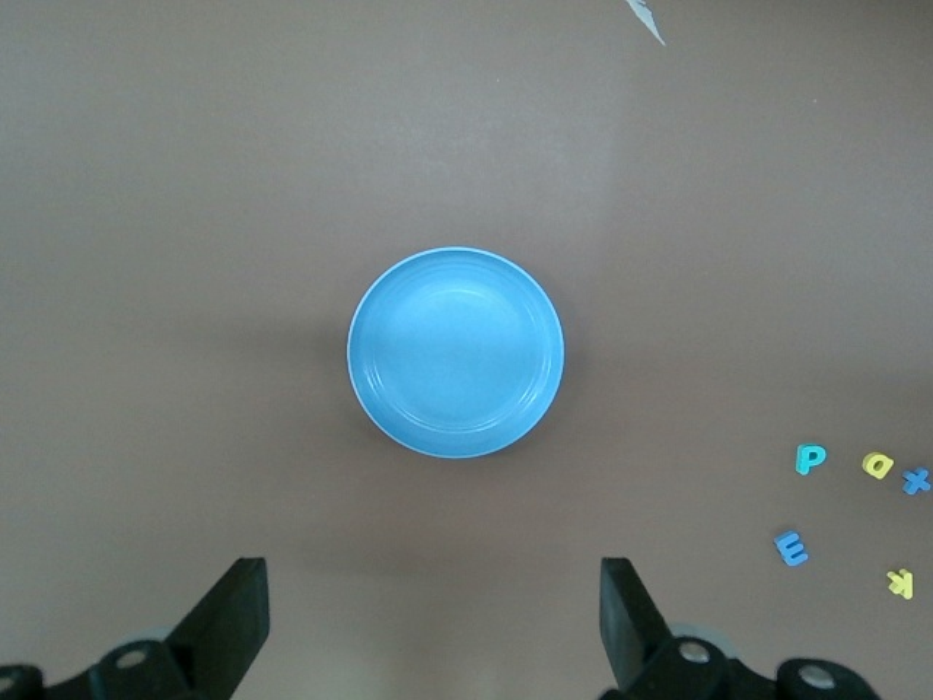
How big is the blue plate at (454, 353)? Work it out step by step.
True size ~ 19.7 cm
Edges: (349, 366), (563, 339)
Size in the image = sqrt((563 - 349)**2 + (366 - 339)**2) = 216 px
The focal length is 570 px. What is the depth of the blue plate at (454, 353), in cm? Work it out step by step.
Depth = focal length * true size / size in the image = 570 * 19.7 / 216 = 52.0 cm
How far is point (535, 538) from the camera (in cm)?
58.5
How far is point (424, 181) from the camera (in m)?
0.507
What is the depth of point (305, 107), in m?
0.490
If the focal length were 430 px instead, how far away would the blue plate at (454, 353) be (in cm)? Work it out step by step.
Depth = focal length * true size / size in the image = 430 * 19.7 / 216 = 39.2 cm
